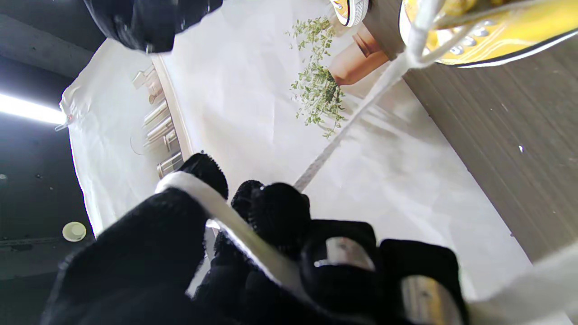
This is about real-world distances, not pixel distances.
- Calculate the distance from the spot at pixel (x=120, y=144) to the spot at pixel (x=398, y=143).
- The distance of the spot at pixel (x=120, y=144) from the spot at pixel (x=398, y=143) is about 0.817 metres.
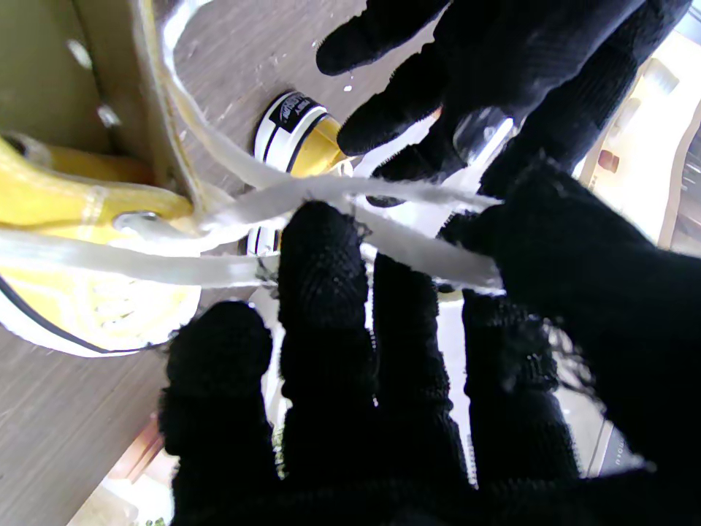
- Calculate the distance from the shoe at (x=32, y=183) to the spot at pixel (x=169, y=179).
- The distance of the shoe at (x=32, y=183) from the spot at pixel (x=169, y=179) is about 0.035 metres.
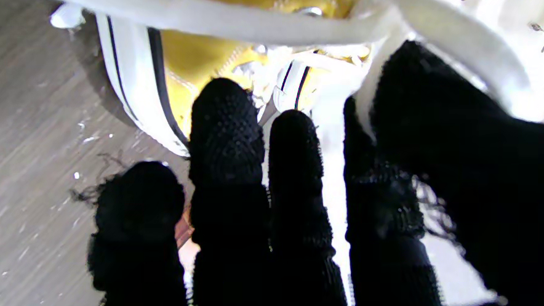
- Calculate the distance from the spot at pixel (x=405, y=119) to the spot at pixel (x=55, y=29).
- The distance of the spot at pixel (x=405, y=119) from the spot at pixel (x=55, y=29) is about 0.116 metres.
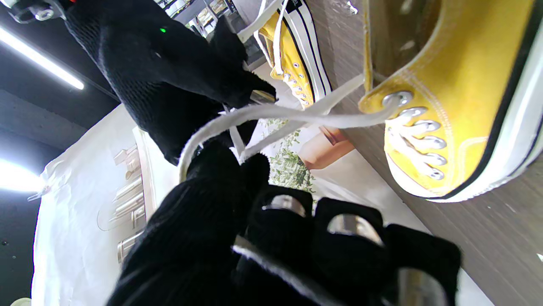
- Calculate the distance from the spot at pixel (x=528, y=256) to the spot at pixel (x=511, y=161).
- The distance of the spot at pixel (x=528, y=256) from the spot at pixel (x=511, y=161) is about 0.126 metres.
